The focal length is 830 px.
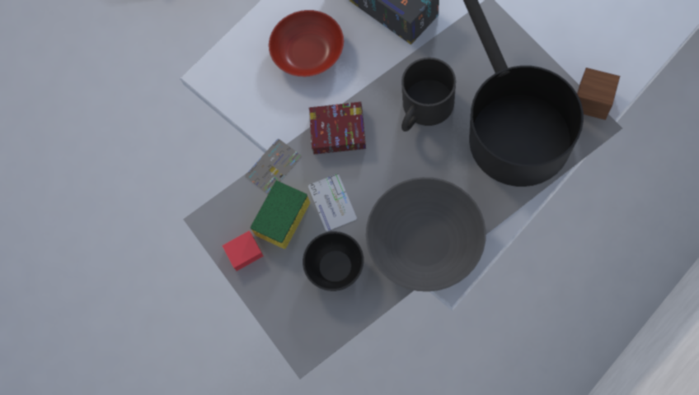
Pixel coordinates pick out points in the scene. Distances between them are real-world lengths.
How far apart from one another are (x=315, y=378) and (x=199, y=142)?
30.40 inches

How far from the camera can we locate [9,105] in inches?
99.42

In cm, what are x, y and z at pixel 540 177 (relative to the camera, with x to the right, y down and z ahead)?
(29.7, -3.1, 128.6)

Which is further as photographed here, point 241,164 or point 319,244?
point 241,164

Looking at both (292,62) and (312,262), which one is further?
(292,62)

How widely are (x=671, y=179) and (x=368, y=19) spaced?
1.21 meters

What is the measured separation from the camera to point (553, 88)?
4.305 ft

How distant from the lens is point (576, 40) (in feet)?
4.60

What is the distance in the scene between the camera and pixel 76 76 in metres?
2.54

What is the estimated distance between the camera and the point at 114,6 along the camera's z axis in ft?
8.57

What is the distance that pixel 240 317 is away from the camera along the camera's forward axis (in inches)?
88.31

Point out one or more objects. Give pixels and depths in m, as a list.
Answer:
- card [332, 202]: 1.337 m
- bowl [425, 234]: 1.303 m
- pot [521, 117]: 1.356 m

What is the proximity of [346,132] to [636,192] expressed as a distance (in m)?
1.22

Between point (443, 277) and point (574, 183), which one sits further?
point (574, 183)

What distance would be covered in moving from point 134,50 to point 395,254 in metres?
1.56

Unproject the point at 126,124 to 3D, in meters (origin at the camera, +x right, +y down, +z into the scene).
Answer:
(-0.667, -0.218, 2.469)

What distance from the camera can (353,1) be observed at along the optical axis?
1452 mm

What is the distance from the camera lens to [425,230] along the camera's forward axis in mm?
1306
